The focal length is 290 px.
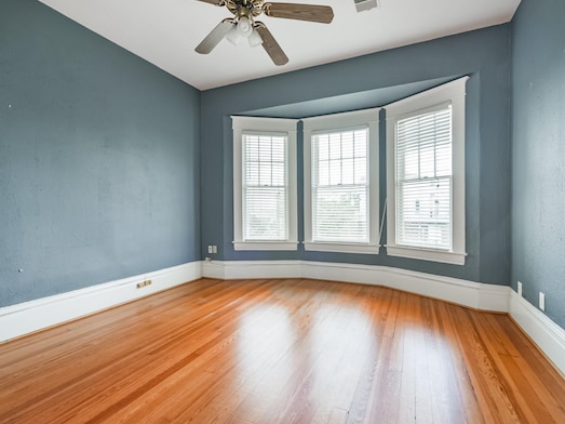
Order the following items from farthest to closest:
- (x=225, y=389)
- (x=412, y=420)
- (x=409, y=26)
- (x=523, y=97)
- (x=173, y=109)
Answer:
(x=173, y=109) > (x=409, y=26) > (x=523, y=97) > (x=225, y=389) > (x=412, y=420)

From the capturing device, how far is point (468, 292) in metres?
3.08

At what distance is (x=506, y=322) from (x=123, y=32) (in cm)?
499

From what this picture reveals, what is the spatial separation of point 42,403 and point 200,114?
4084 millimetres

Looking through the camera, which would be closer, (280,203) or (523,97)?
(523,97)

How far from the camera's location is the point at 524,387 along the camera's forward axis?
1.71 metres

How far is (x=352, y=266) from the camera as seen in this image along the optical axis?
165 inches

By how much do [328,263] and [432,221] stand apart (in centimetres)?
161

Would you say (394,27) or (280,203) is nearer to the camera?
(394,27)

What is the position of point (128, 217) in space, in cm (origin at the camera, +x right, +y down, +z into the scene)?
(-189, 7, 361)

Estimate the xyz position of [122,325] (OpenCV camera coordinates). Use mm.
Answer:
(-1550, 1099, 2871)

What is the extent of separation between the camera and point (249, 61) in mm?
3761

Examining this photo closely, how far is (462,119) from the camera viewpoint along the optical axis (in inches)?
122

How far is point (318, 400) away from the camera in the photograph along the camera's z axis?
1.65 m

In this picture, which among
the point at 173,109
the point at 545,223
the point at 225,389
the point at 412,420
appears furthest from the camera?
the point at 173,109

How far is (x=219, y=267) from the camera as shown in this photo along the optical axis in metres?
4.61

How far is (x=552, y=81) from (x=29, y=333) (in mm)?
4757

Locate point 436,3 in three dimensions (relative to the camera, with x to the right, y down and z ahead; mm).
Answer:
(1473, -1976, 2634)

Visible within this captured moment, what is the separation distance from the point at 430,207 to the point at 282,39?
8.71 ft

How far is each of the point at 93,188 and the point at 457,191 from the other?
4062mm

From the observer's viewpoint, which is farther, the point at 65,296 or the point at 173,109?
the point at 173,109

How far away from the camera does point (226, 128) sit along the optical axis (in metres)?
4.58

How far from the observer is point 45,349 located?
7.85ft
